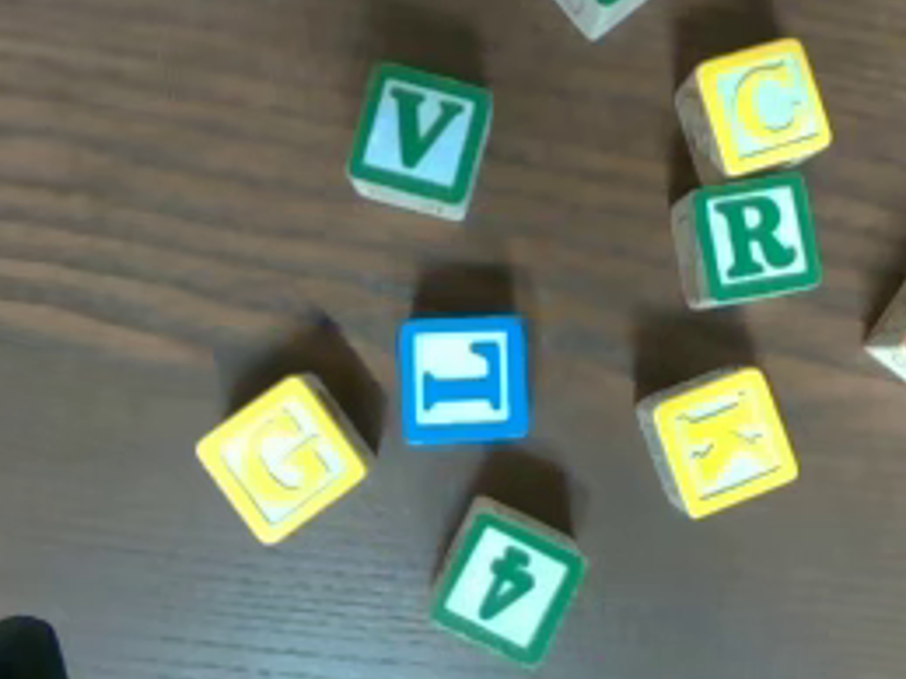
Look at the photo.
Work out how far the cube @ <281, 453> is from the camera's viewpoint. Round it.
27 cm

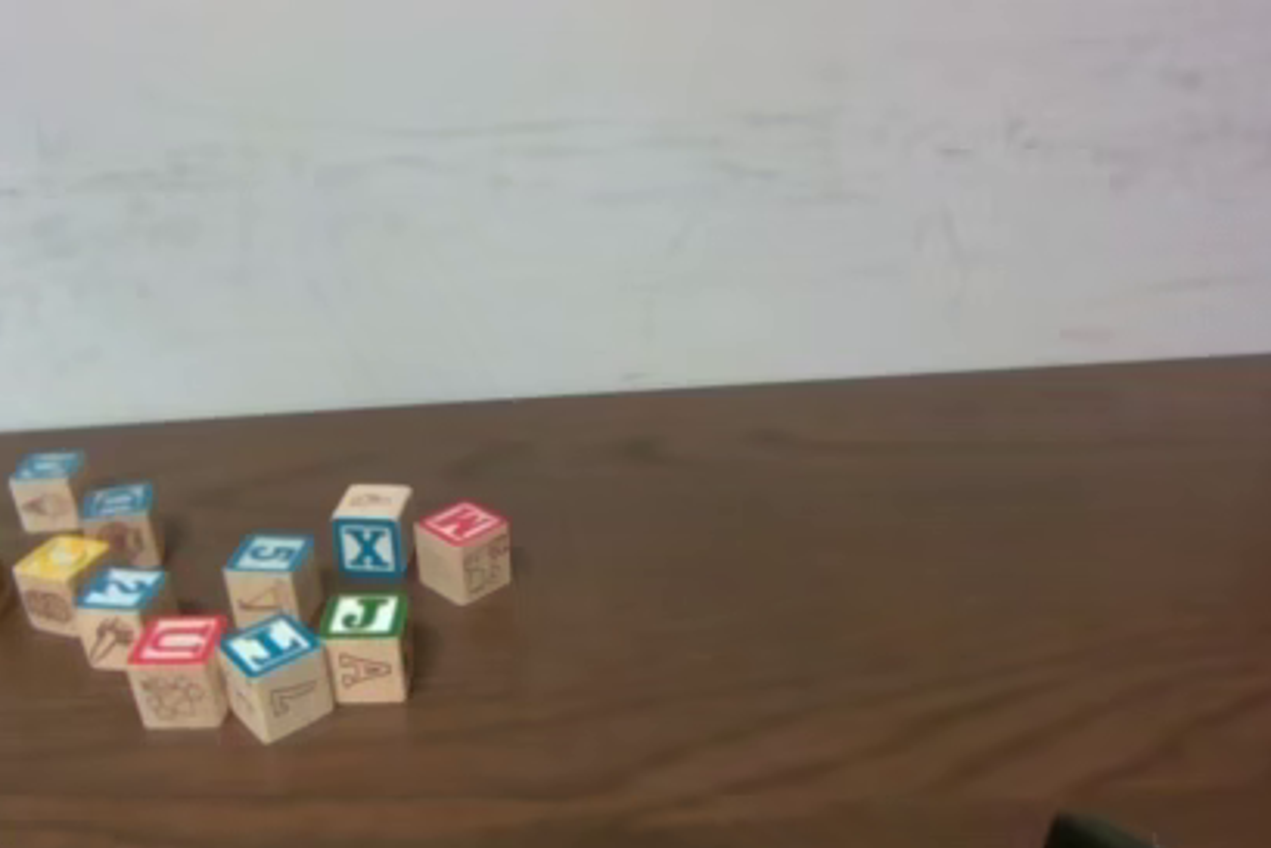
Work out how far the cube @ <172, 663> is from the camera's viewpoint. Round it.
36 cm

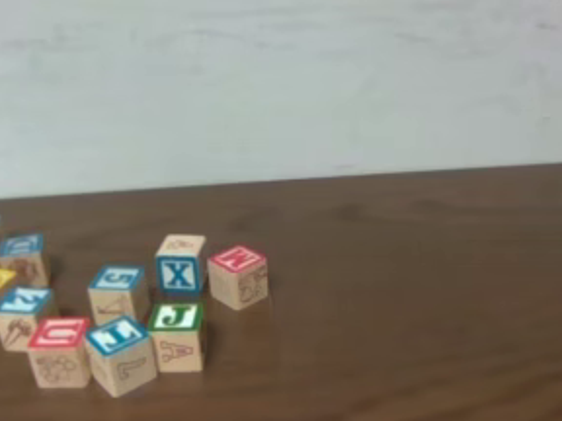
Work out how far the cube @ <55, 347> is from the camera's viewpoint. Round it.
36 cm

